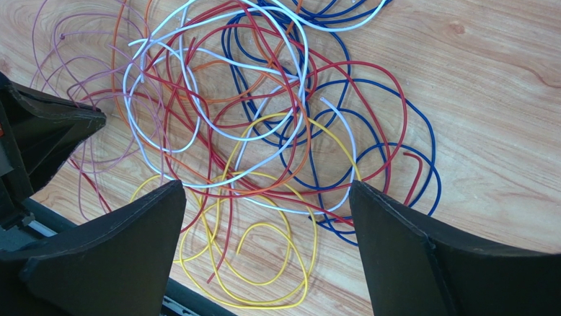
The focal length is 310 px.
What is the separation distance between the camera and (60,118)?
7.63 inches

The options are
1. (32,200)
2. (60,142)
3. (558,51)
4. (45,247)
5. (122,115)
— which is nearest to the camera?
(45,247)

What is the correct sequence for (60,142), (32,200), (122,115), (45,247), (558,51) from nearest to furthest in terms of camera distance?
(45,247) → (558,51) → (60,142) → (122,115) → (32,200)

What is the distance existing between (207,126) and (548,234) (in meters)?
0.233

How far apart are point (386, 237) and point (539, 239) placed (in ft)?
0.527

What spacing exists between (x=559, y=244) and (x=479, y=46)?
0.427 ft

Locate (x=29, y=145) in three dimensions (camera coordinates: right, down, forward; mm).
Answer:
(-159, -8, 189)

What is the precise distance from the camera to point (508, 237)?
0.203 metres

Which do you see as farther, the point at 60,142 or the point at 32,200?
the point at 32,200

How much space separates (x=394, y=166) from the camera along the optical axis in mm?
211

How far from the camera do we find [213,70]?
0.227m

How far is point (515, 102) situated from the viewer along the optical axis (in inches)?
7.40

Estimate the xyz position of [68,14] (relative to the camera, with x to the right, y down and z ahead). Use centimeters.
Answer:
(-17.7, -12.0, 24.7)

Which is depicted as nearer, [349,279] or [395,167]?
[395,167]

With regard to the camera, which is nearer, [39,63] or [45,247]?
[45,247]

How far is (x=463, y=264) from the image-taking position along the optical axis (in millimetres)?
63

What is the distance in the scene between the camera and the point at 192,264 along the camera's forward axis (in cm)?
26.5

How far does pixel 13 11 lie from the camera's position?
0.260 m

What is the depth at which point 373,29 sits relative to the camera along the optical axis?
19.7cm

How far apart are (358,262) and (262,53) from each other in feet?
0.539

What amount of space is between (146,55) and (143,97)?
3.3 centimetres

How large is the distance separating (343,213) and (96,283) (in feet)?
0.580

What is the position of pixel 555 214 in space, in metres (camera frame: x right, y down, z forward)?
(0.166, 0.034, 0.195)
